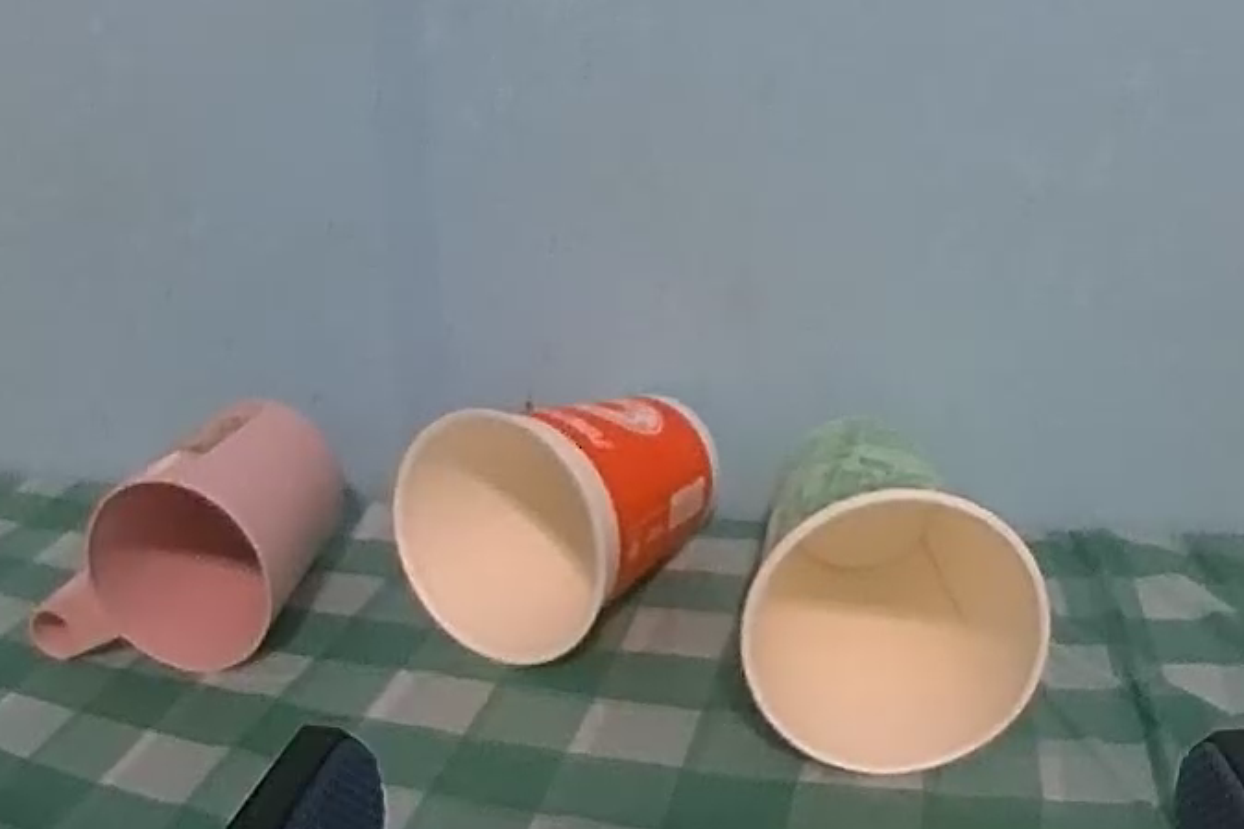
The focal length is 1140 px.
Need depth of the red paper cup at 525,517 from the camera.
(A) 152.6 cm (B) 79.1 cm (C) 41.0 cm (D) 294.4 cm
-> C
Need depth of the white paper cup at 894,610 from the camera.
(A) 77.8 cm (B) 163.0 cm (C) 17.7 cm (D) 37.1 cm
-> D
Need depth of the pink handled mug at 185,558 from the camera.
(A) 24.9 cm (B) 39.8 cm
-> B
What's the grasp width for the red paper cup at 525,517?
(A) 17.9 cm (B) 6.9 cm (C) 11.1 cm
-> C
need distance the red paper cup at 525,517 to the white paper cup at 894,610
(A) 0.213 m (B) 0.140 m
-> B
